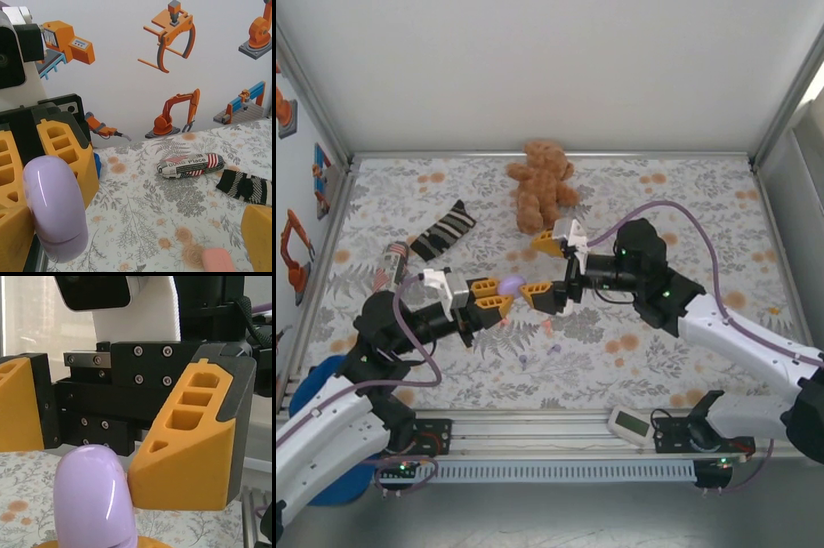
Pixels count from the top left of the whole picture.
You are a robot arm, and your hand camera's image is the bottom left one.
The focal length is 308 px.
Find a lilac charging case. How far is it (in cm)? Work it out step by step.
Location: (93, 520)
Edges: (56, 539), (136, 531)
Apparent span = √((136 − 56)² + (539 − 531)²) = 80 px
Real span ≈ 2.0 cm
Depth = focal length × real span / apparent span = 308 × 2.0 / 80 = 7.7 cm
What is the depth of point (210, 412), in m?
0.101
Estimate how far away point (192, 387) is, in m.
0.114
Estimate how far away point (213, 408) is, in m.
0.102
